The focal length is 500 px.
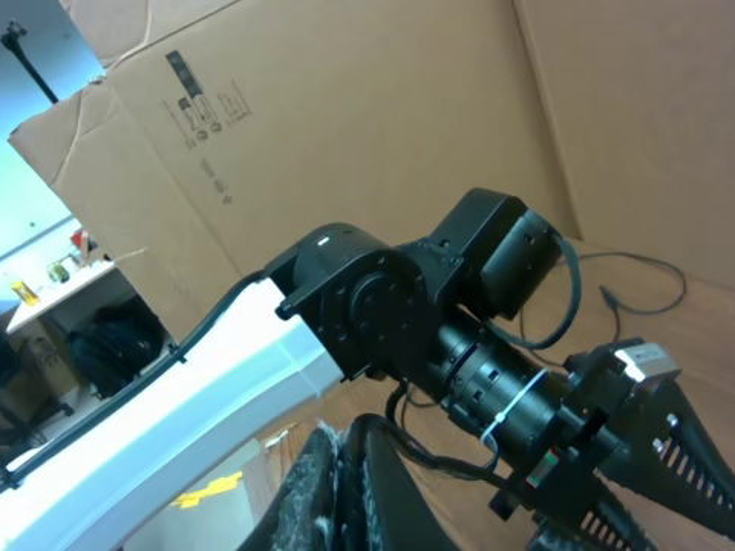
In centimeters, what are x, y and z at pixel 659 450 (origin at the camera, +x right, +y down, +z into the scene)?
(13.7, 8.3, 23.4)

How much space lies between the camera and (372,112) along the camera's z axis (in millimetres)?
887

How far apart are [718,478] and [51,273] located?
424.6 centimetres

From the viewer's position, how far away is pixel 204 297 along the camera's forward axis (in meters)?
0.900

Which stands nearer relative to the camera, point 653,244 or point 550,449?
point 550,449

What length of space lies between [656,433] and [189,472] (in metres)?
0.230

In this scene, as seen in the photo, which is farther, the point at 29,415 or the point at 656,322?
the point at 29,415

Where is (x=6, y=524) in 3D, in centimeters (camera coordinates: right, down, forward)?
(-16.8, 11.6, 22.7)

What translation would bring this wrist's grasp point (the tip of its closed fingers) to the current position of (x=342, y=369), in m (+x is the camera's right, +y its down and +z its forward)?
(-0.012, 0.015, 0.164)

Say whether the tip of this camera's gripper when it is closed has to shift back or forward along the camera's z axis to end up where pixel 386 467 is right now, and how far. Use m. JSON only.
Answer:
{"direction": "back", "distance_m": 0.018}

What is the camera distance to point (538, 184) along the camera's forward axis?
3.383 feet

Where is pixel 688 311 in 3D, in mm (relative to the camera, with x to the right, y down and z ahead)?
(489, 55, 761)

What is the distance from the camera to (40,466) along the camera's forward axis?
0.813ft

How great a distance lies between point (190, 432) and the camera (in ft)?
0.795

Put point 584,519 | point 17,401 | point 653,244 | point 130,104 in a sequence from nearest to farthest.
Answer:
1. point 584,519
2. point 130,104
3. point 653,244
4. point 17,401

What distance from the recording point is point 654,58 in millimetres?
659

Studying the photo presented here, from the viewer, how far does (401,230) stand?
0.976 m

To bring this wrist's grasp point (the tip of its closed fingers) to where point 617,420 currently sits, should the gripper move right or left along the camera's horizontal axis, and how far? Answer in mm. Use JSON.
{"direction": "right", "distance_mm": 121}

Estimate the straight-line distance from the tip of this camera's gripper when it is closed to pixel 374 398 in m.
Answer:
0.840

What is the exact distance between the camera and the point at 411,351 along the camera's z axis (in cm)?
27.3

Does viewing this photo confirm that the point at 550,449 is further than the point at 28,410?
No

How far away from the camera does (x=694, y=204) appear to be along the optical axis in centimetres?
73.3

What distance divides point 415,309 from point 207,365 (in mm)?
110

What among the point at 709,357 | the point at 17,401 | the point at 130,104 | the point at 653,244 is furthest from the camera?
the point at 17,401

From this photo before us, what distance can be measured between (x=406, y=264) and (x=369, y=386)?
2.379ft

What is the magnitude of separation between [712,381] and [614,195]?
1.157 feet

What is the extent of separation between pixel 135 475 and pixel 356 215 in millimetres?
738
